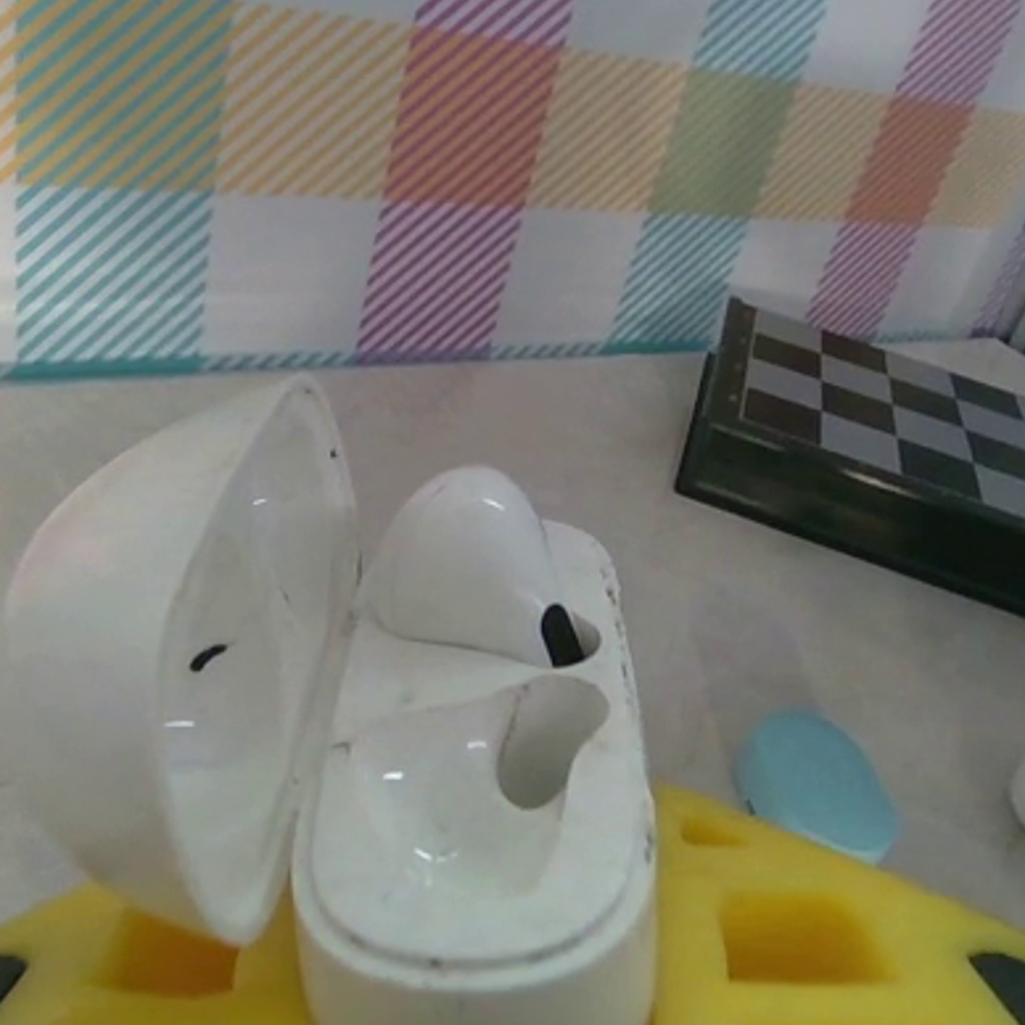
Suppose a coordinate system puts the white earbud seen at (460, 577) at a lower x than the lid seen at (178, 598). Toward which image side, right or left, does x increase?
left

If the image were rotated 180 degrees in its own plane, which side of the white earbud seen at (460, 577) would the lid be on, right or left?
right

